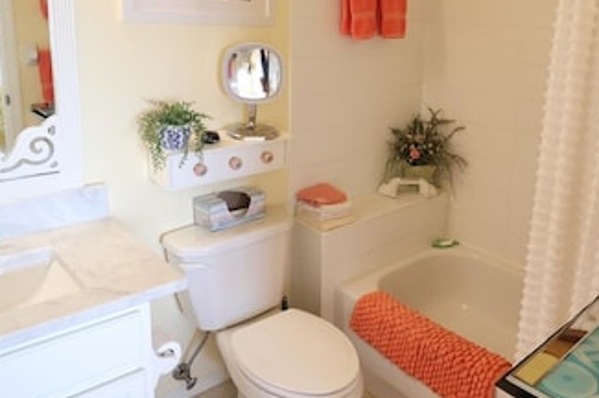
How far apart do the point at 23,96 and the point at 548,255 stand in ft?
5.30

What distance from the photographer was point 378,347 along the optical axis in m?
2.12

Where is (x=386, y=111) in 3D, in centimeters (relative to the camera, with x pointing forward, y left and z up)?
(256, -42, 42)

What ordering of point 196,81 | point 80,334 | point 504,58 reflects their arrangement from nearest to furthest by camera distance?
point 80,334 < point 196,81 < point 504,58

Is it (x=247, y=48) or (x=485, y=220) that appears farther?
(x=485, y=220)

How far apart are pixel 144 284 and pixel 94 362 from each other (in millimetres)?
207

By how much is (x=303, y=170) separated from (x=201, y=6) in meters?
0.79

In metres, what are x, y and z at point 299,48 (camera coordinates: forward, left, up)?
(2.15, -0.01, 0.60)

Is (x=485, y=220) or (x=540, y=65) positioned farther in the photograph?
(x=485, y=220)

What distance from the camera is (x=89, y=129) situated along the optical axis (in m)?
1.81

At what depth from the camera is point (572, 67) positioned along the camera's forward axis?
1426 millimetres

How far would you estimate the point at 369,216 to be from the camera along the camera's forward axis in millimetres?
2385

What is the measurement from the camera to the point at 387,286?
2.42 metres

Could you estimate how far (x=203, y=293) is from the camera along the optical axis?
1975mm

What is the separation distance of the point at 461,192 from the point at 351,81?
0.80 metres

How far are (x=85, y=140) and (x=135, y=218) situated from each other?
316 millimetres

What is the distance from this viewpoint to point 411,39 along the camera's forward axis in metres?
2.55

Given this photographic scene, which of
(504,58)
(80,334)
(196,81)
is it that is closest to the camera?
(80,334)

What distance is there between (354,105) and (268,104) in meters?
0.47

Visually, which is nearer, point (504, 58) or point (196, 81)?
point (196, 81)

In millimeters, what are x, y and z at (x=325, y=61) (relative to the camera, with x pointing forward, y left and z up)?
(2244, -114, 579)

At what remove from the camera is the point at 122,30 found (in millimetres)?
1773

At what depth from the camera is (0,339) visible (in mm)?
1280
